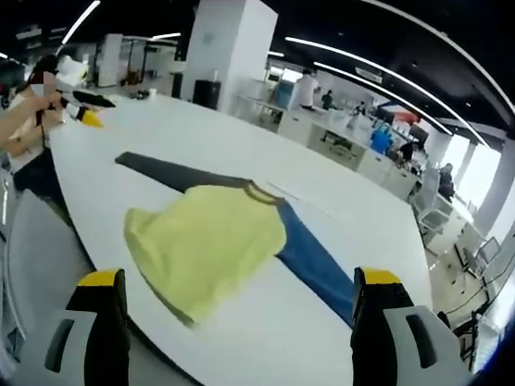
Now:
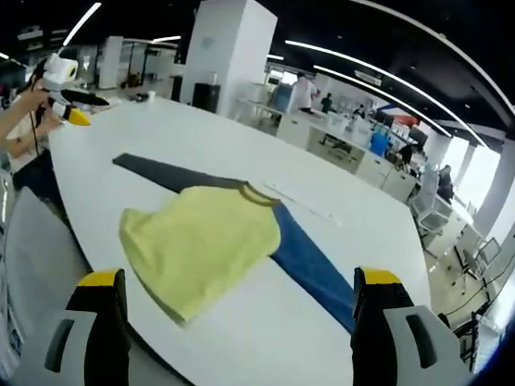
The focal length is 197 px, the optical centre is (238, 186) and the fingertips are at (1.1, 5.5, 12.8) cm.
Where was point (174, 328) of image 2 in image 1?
[183, 329]
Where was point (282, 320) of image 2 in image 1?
[290, 320]
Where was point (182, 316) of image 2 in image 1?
[190, 317]
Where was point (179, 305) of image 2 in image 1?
[187, 307]
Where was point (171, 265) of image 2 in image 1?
[179, 266]
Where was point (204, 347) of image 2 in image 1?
[213, 348]
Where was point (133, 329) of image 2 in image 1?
[140, 329]
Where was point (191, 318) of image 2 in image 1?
[200, 320]
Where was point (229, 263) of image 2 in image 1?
[236, 263]
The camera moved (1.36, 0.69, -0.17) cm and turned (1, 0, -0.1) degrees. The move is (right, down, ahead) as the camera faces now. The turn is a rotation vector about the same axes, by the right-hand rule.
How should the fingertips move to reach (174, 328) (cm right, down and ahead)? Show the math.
Same point in image 1: (183, 329)
Lens distortion: too large to triangulate
Depth by eye ≈ 23.6 cm
Right of the camera ≈ -10.1 cm
Down from the camera ≈ 22.3 cm
Offset = (right, down, depth) - fingertips = (-10.1, 22.3, 23.6) - (1.1, 5.5, 12.8) = (-11.2, 16.8, 10.8) cm
Would closing now pinch that exact spot? no
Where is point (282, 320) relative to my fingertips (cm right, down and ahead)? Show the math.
Same point in image 1: (290, 320)
Lens distortion: too large to triangulate
Depth by eye ≈ 28.3 cm
Right of the camera ≈ 7.8 cm
Down from the camera ≈ 24.0 cm
Offset = (right, down, depth) - fingertips = (7.8, 24.0, 28.3) - (1.1, 5.5, 12.8) = (6.7, 18.5, 15.5) cm
Would closing now pinch that exact spot? no
